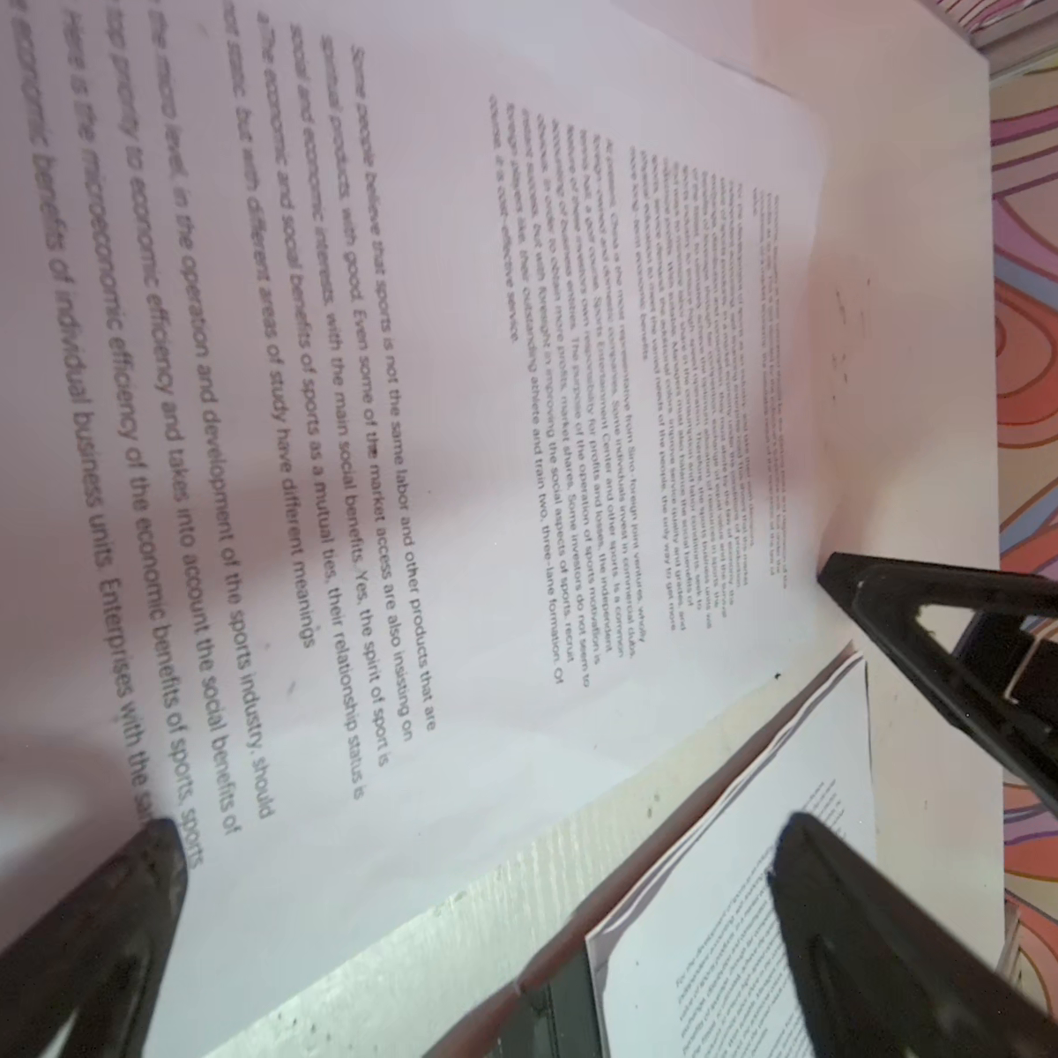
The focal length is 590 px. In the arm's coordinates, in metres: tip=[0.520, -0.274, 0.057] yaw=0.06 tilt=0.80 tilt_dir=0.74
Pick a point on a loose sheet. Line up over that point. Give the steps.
Loose sheet: pixel (266, 365)
Spot straight below the gripper: (345, 774)
Offset right in the image ≈ -0.017 m
Offset up in the image ≈ 0.079 m
Image right, in the arm's axes = (cos(yaw), sin(yaw)) = (cos(0.06), sin(0.06)) = (0.998, 0.060)
Image up, in the arm's axes = (-sin(yaw), cos(yaw)) = (-0.060, 0.998)
Move = offset right × image right + offset up × image up = -0.017 × (0.998, 0.060) + 0.079 × (-0.060, 0.998) = (-0.022, 0.078) m
Target = tip + move = (0.520, -0.274) + (-0.022, 0.078) = (0.498, -0.196) m
Length of the move = √((-0.022)² + 0.078²) = 0.081 m
Lined up before the move (within 0.02 m)? 0.081 ≥ 0.02, so no
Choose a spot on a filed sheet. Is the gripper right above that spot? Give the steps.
Filed sheet: pixel (824, 733)
Spot straight below the gripper: (345, 774)
Offset right in the image ≈ 0.242 m
Offset up in the image ≈ -0.043 m (as if seen from straight overhead; perspective puts the point's pixel above the landing spot)
Image right, in the arm's axes = (cos(yaw), sin(yaw)) = (cos(0.06), sin(0.06)) = (0.998, 0.060)
Image up, in the arm's axes = (-sin(yaw), cos(yaw)) = (-0.060, 0.998)
Move = offset right × image right + offset up × image up = 0.242 × (0.998, 0.060) + (-0.043) × (-0.060, 0.998) = (0.244, -0.028) m
Target = tip + move = (0.520, -0.274) + (0.244, -0.028) = (0.764, -0.302) m
Length of the move = √(0.244² + (-0.028)²) = 0.246 m
Lined up (within 0.02 m)? 0.246 ≥ 0.02, so no
